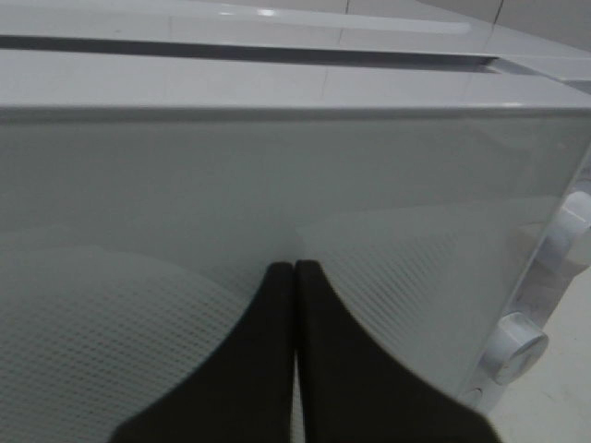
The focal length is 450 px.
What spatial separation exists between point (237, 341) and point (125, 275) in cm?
3.8

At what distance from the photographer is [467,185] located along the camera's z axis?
0.135 meters

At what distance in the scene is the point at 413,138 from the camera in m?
0.118

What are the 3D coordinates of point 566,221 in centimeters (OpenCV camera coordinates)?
(12.2, 0.9, 20.6)

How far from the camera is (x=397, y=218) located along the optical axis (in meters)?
0.131

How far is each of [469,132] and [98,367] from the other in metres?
0.114

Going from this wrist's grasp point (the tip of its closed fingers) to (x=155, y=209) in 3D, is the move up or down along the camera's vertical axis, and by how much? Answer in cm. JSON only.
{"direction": "up", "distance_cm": 3.0}

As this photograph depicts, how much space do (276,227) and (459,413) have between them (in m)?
0.067

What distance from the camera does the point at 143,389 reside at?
4.90 inches

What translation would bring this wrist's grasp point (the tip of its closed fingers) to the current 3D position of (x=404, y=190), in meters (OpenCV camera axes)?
(0.031, -0.035, 0.005)

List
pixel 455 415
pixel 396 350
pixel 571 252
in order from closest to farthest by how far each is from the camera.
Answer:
pixel 455 415 → pixel 396 350 → pixel 571 252

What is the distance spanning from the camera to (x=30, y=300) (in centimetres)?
9.9

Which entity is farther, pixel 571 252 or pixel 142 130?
pixel 571 252

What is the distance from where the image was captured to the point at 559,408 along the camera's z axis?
33.9 cm

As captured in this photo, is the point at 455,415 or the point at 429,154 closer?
the point at 455,415

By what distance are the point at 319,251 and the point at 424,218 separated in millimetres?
35

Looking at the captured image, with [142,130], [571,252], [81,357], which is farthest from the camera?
[571,252]

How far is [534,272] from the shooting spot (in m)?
0.233

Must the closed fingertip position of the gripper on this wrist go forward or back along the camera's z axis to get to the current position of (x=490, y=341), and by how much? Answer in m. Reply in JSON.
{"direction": "forward", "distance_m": 0.124}

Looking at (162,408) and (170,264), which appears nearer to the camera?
(162,408)

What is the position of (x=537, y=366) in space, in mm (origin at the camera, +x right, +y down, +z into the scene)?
(197, 134, 371)

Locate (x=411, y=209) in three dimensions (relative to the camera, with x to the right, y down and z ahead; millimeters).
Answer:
(34, 2, 131)

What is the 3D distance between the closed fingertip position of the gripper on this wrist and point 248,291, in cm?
1.4

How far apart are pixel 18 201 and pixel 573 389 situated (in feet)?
1.333

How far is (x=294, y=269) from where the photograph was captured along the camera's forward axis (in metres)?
0.115

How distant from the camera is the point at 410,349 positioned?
170mm
